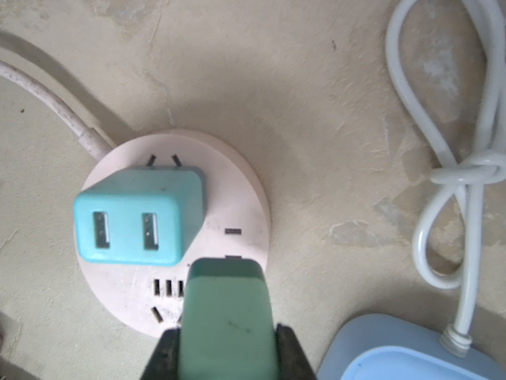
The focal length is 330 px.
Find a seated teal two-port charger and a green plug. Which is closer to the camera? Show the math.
Seated teal two-port charger: pixel (140, 211), depth ≈ 11.4 cm
Green plug: pixel (229, 376), depth ≈ 7.7 cm
Comparison: 7.7 < 11.4
Answer: green plug
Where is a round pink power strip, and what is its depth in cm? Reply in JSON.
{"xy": [140, 292], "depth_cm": 17.1}
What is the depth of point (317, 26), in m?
0.168
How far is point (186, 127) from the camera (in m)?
0.184
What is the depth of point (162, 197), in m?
0.114
